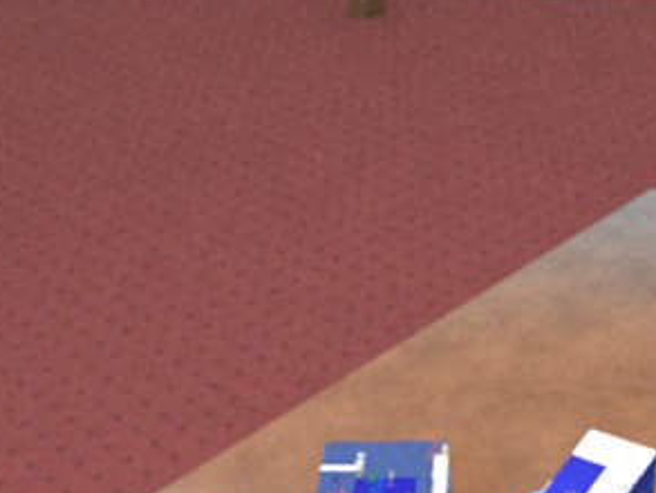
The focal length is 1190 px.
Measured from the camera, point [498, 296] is 108.0 cm away.
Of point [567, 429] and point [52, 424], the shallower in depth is point [567, 429].
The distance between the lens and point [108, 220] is 282.9 cm.
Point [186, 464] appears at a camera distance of 205.2 cm.
